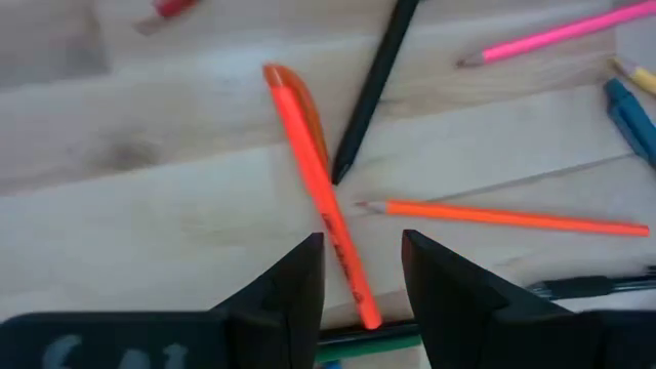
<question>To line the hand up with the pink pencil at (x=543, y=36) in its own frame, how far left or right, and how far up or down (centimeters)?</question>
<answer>10.0 to the right / 7.1 up</answer>
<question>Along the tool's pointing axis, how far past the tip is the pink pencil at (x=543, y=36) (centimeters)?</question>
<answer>9.2</answer>
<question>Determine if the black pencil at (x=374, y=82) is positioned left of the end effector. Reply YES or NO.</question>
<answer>NO</answer>
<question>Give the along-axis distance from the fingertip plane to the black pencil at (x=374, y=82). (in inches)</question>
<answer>2.8</answer>
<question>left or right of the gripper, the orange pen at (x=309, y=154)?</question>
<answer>left</answer>
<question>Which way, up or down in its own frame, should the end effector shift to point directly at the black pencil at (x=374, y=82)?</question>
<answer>up</answer>
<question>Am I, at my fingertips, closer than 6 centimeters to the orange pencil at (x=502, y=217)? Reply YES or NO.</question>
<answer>NO</answer>
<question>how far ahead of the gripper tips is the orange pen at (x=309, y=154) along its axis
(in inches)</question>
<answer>2.1</answer>
